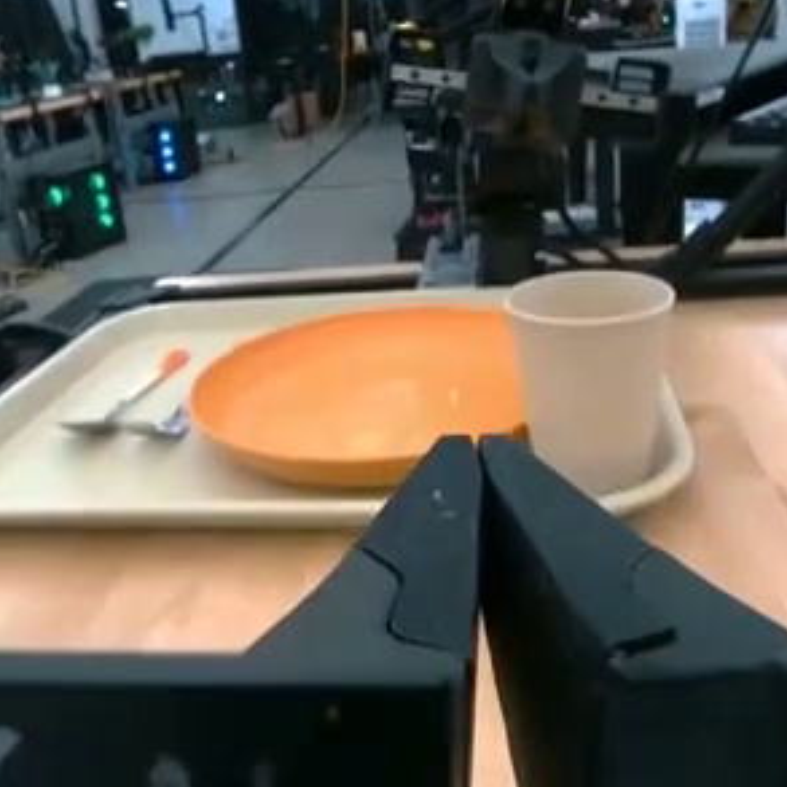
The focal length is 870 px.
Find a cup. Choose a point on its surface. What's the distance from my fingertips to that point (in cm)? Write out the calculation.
Where the fingertips would meet: at (471, 485), depth ≈ 11.0 cm
Cup: at (592, 374), depth ≈ 40.8 cm
Ahead = object depth − fingertip depth = 40.8 − 11.0 = 29.8 cm
Right of the fingertips ≈ 8.4 cm
Down from the fingertips ≈ 0.1 cm
Total distance = √(ahead² + right² + down²) = √(29.8² + 8.4² + 0.1²) = 31.0 cm
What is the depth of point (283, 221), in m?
4.623
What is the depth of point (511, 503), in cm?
8.6
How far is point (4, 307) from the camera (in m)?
4.024
